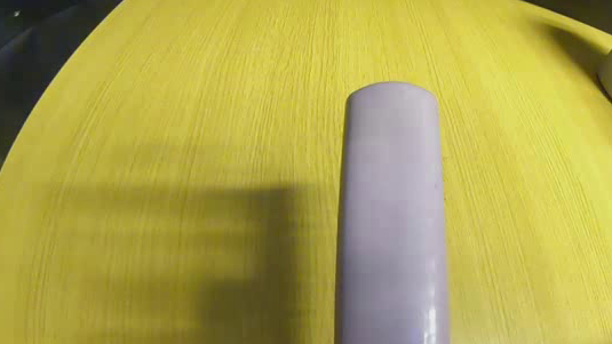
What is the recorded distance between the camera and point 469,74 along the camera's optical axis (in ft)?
1.263

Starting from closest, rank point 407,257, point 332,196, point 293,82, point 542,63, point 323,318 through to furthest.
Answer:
point 407,257 → point 323,318 → point 332,196 → point 293,82 → point 542,63

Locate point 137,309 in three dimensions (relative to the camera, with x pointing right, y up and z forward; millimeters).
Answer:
(-119, -99, 213)

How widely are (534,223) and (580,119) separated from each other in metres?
0.217

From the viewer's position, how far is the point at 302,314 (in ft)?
0.720

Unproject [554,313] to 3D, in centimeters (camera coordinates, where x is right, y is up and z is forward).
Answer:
(19.2, -12.9, 22.0)

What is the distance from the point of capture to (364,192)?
0.119 meters

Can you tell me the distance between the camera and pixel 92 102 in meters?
0.319

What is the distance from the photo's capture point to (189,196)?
26.7 centimetres

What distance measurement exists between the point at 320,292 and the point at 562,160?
295mm

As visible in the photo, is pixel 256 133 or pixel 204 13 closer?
pixel 256 133

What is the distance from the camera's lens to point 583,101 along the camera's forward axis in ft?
1.279

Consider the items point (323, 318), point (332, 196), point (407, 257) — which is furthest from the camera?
point (332, 196)

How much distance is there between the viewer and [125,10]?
423mm

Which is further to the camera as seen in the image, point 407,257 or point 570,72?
point 570,72

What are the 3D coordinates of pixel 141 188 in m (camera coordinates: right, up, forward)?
(-0.131, -0.012, 0.268)

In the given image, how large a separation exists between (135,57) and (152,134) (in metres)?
0.136

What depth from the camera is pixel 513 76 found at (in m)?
0.396

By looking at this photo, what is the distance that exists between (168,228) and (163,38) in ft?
0.875

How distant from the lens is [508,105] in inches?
14.18

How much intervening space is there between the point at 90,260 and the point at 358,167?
22.0cm

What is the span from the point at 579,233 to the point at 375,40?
0.330m

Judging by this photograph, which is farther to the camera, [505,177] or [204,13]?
[204,13]
